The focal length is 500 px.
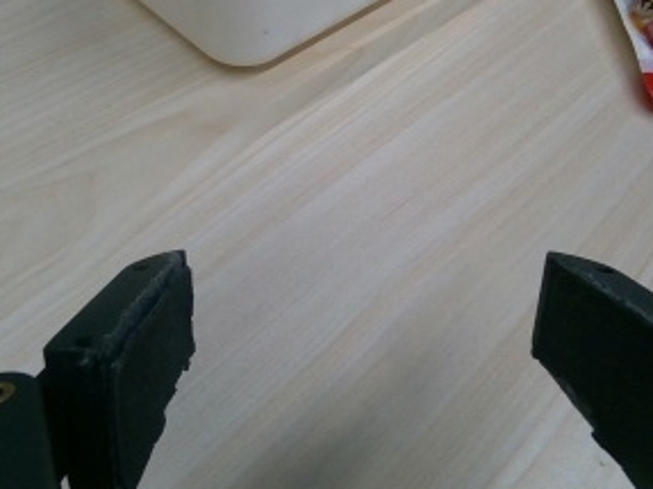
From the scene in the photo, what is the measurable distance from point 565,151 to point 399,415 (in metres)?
0.135

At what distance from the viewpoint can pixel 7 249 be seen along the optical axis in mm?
167

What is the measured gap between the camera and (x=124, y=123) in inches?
7.89

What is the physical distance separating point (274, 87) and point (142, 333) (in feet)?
0.542

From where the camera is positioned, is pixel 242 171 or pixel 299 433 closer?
pixel 299 433

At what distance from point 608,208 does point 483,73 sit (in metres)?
0.084

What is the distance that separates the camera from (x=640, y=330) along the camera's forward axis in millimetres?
74

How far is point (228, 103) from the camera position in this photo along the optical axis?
0.211 metres

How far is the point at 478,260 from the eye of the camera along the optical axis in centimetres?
17.8

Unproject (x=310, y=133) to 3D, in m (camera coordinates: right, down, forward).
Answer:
(-0.007, -0.046, 0.204)

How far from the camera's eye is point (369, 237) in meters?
0.180

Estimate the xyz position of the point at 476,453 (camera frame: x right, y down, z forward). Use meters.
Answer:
(0.044, 0.061, 0.143)

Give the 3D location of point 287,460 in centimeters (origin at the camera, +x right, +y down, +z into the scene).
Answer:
(-1.1, 6.1, 13.9)

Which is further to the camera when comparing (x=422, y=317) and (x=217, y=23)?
(x=217, y=23)

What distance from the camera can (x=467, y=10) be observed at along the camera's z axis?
0.257m

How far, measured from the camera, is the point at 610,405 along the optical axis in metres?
0.079

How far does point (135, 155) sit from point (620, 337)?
0.174 m

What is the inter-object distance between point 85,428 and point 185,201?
0.125 metres

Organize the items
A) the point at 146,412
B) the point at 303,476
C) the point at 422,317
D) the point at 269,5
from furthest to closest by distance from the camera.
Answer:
the point at 269,5
the point at 422,317
the point at 303,476
the point at 146,412

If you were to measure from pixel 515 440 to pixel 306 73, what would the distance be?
16.9 centimetres

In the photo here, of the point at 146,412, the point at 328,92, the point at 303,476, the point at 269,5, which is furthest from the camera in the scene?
the point at 328,92

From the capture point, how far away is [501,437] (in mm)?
146

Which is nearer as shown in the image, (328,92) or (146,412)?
(146,412)
